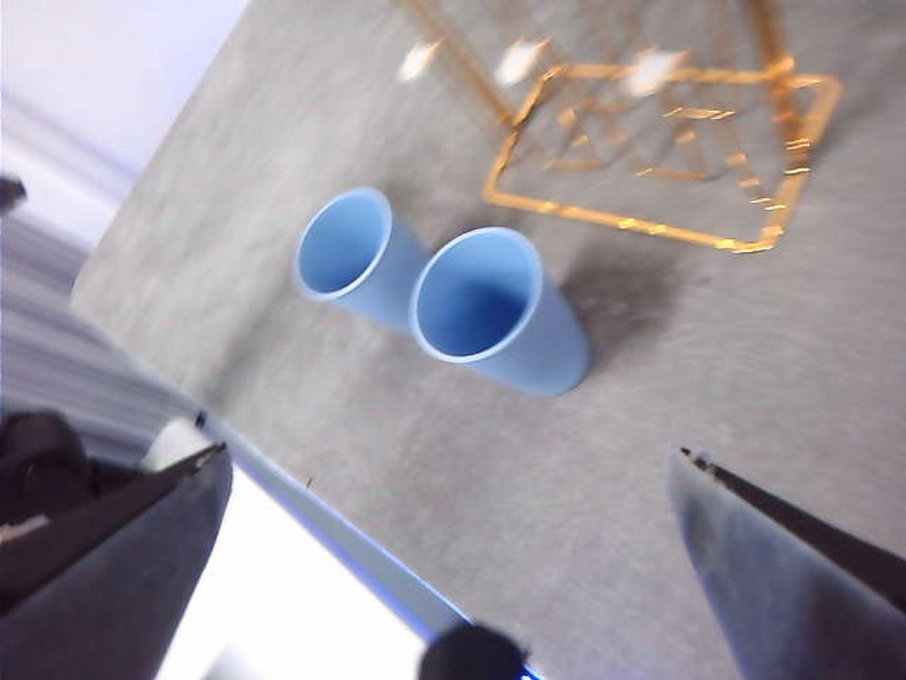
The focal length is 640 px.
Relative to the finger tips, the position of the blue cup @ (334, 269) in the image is higher.
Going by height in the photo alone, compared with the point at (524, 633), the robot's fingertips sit higher.
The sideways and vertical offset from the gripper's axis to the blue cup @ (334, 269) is 9.6 centimeters left and 5.3 centimeters down.
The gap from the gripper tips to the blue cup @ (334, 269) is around 36.5 centimeters.
